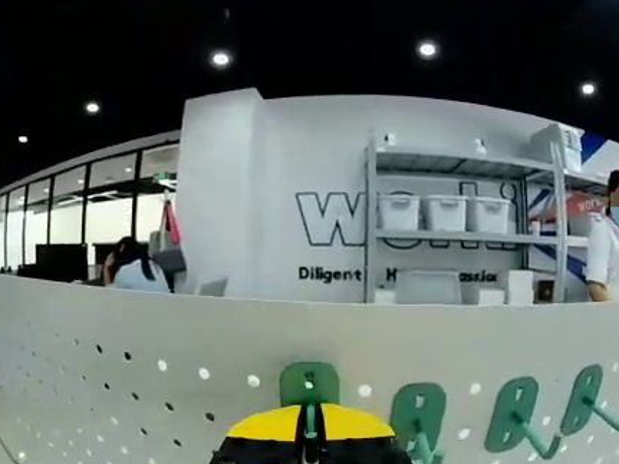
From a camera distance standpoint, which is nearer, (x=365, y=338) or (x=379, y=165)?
(x=365, y=338)

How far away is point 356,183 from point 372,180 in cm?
68.4

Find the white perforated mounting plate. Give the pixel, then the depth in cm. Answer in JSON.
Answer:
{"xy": [105, 384], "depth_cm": 14.1}

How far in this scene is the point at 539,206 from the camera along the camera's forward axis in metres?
2.248

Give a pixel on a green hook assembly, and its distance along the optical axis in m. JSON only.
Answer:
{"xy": [309, 384], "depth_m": 0.117}

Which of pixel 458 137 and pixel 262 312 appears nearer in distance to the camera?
pixel 262 312

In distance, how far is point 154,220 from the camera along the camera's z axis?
329.3 cm

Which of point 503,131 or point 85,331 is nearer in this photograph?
point 85,331

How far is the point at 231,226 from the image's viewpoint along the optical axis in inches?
95.08

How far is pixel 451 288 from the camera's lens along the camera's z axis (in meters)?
1.847

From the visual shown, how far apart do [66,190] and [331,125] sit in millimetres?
4108

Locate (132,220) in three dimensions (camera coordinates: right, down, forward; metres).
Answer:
(-2.199, -0.194, 3.342)

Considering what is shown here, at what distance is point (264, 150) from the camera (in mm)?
2699

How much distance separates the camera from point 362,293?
249.3 centimetres

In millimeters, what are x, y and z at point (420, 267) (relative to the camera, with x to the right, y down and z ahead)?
(931, 290, 2429)

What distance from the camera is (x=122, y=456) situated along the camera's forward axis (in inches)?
5.46

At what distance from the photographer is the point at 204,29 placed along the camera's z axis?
7.178ft

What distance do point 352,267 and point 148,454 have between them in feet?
7.993

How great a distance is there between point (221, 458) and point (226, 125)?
270.9cm
